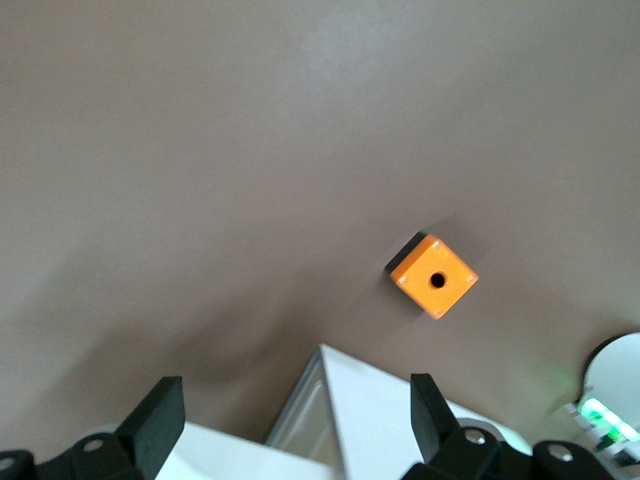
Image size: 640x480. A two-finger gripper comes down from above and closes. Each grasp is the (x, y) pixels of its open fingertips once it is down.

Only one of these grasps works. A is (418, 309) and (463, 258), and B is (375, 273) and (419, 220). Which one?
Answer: A

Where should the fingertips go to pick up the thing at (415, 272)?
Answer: [[408, 299], [452, 248]]

